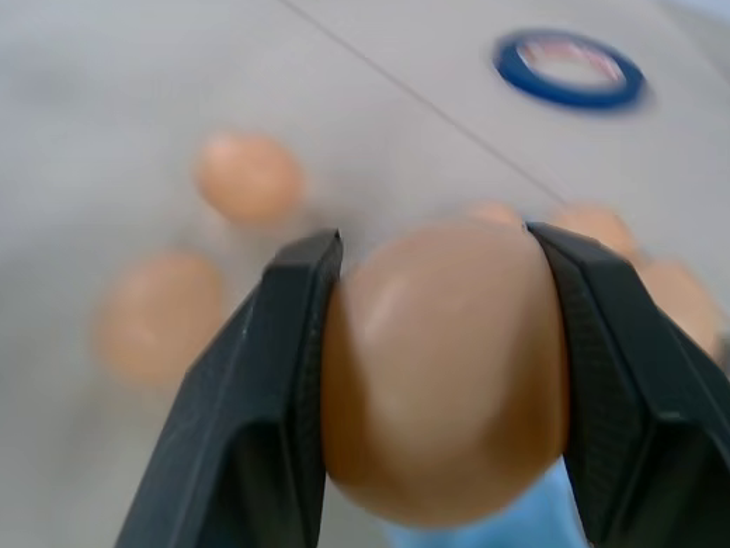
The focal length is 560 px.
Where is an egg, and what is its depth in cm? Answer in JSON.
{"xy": [445, 391], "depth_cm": 7.0}
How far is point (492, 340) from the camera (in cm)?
7.3
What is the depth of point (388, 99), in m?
0.383
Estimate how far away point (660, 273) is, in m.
0.200
